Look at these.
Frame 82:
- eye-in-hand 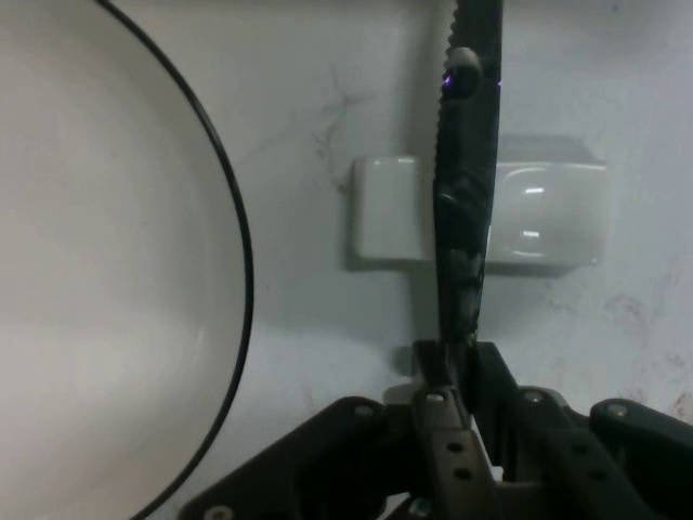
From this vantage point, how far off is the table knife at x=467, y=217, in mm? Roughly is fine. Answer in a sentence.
It's 169 mm away.
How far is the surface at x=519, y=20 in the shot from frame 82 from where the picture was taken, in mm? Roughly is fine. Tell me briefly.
Depth: 200 mm.
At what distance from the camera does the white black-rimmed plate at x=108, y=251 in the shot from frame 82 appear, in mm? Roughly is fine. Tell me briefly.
209 mm, roughly.
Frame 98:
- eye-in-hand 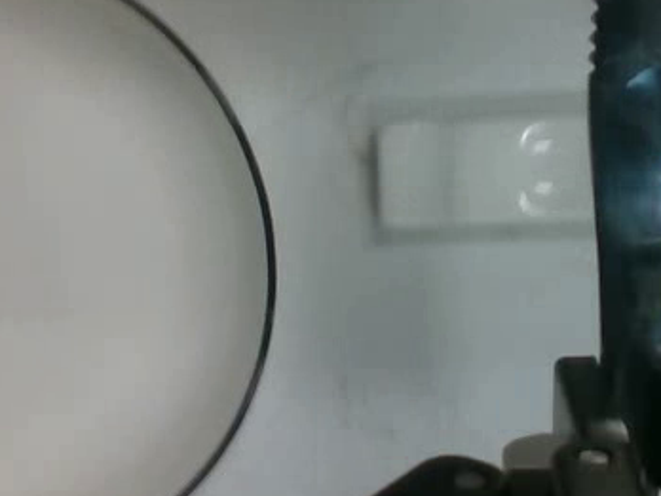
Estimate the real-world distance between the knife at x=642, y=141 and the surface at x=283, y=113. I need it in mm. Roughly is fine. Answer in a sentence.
My estimate is 200 mm.
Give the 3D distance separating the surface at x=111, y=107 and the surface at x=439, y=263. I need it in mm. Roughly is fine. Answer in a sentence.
The distance is about 110 mm.
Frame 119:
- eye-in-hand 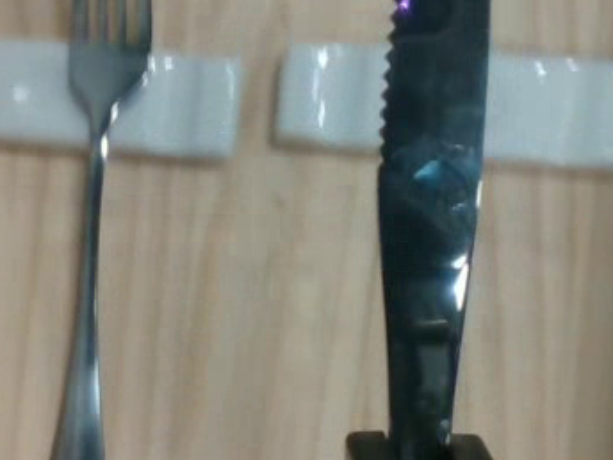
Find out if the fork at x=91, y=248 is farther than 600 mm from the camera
Nope.
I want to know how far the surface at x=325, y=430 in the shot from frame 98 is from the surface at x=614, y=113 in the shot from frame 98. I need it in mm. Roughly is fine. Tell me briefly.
About 216 mm apart.
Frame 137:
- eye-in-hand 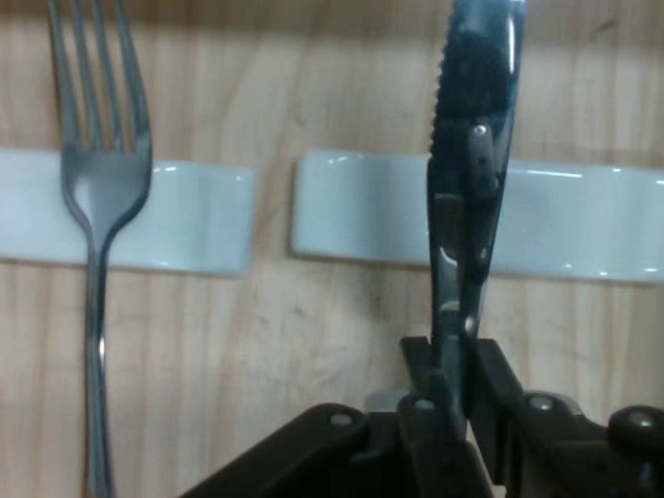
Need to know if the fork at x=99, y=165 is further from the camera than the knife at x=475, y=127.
Yep.
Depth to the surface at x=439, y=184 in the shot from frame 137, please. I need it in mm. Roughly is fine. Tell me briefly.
171 mm, roughly.
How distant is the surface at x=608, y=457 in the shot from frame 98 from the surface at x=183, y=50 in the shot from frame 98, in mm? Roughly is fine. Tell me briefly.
Best guess: 230 mm.
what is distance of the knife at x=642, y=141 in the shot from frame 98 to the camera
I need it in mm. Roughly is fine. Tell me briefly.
162 mm or so.
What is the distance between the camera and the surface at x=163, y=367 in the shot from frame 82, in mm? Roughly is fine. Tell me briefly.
214 mm.
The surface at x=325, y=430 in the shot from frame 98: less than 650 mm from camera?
Yep.
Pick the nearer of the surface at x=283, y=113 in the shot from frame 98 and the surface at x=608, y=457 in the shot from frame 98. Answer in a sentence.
The surface at x=608, y=457 in the shot from frame 98 is the nearer one.
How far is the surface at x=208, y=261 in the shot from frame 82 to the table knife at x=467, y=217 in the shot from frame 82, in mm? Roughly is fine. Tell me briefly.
Best guess: 85 mm.
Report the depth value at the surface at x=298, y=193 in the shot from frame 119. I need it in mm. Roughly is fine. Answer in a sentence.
I'd say 367 mm.
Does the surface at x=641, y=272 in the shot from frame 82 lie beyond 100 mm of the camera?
Yep.
